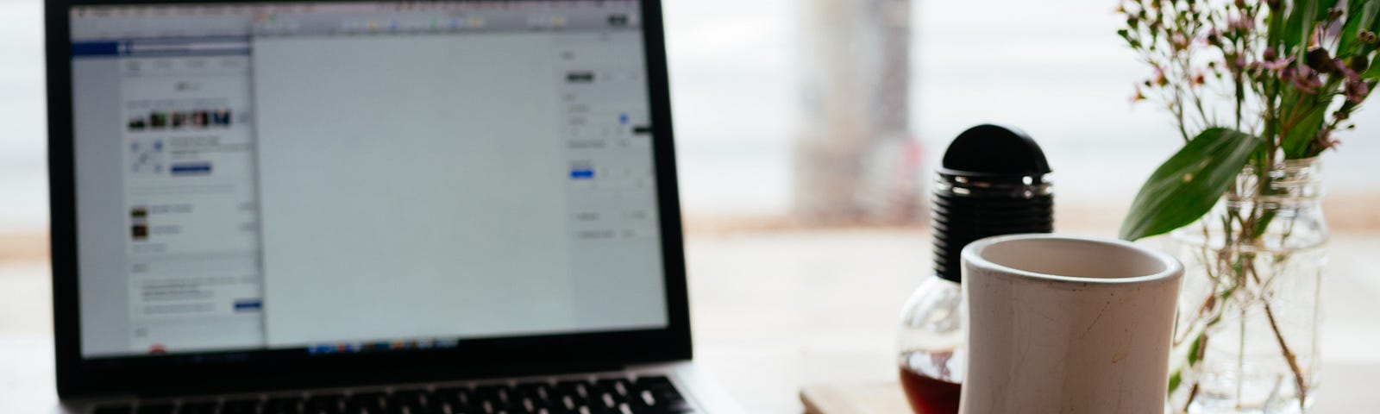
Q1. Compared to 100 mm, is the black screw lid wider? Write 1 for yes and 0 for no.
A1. 0

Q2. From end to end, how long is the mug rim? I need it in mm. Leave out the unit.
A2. 85

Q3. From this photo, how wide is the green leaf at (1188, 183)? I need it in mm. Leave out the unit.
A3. 27

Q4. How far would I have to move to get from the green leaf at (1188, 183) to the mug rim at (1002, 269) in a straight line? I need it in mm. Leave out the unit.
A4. 114

